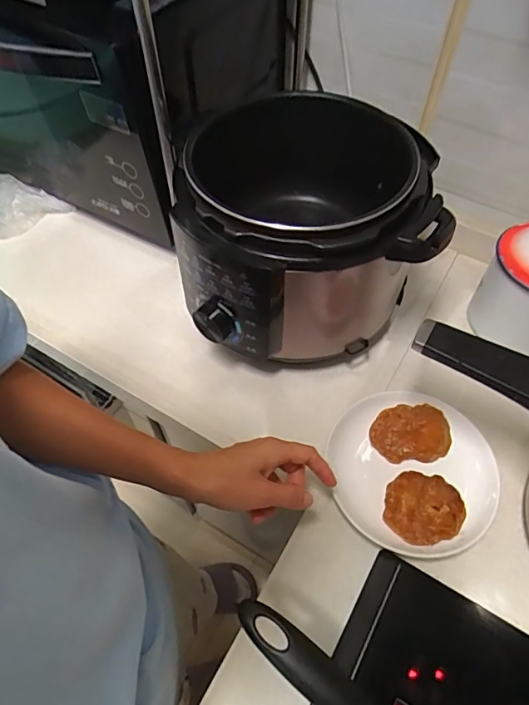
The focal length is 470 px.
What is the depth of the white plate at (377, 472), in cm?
49.5
